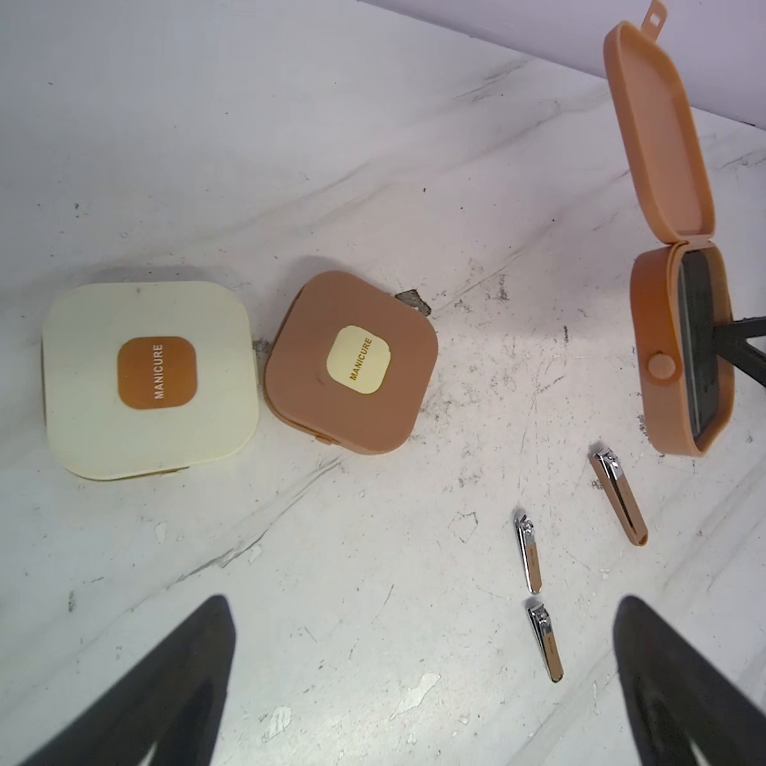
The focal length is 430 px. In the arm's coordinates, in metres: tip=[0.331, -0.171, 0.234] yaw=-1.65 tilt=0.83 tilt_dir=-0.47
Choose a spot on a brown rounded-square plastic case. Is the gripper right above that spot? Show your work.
Brown rounded-square plastic case: pixel (360, 421)
Going straight down, the gripper lands at: (309, 548)
Offset right in the picture ≈ 0.025 m
Offset up in the picture ≈ 0.076 m
Picture right, in the arm's axes = (cos(yaw), sin(yaw)) = (cos(-1.65), sin(-1.65)) = (-0.079, -0.997)
Picture up, in the arm's axes = (-sin(yaw), cos(yaw)) = (0.997, -0.079)
Move = offset right × picture right + offset up × picture up = 0.025 × (-0.079, -0.997) + 0.076 × (0.997, -0.079) = (0.074, -0.031) m
Target = tip + move = (0.331, -0.171) + (0.074, -0.031) = (0.405, -0.202) m
Length of the move = √(0.074² + (-0.031)²) = 0.080 m
Lined up (within 0.02 m)? 0.080 ≥ 0.02, so no
